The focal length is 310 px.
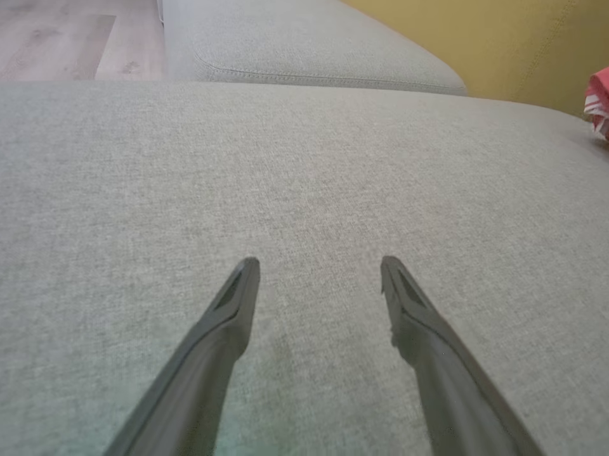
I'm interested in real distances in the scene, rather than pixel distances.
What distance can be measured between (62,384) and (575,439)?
0.180 meters

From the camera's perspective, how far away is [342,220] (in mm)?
160

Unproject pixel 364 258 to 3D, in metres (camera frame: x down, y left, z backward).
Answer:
(0.014, -0.028, -0.144)

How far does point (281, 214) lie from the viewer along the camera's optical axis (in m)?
0.157

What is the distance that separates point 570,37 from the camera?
20.61 inches

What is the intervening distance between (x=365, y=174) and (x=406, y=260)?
6.8cm

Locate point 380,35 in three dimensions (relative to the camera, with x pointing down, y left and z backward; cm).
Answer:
(-41.1, -16.3, -66.1)

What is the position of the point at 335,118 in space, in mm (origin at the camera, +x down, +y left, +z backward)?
(-89, -25, -254)

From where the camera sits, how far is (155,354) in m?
0.102

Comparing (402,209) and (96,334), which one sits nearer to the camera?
(96,334)

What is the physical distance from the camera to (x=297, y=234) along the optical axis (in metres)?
0.149

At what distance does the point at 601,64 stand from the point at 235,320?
2.827 feet

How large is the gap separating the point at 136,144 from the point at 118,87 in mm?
97

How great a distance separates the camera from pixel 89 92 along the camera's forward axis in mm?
232

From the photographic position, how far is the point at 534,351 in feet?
0.410

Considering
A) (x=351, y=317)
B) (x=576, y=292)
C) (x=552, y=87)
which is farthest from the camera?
(x=552, y=87)

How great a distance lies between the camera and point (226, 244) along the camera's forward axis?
13.8 cm

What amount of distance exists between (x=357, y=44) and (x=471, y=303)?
57.3 centimetres

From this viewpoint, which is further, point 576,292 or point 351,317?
point 576,292

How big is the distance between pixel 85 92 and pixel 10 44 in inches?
63.35

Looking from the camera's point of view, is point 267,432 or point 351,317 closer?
point 267,432

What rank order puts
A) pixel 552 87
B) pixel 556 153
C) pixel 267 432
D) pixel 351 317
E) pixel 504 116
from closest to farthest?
pixel 267 432 < pixel 351 317 < pixel 556 153 < pixel 504 116 < pixel 552 87

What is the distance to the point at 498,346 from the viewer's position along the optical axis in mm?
124
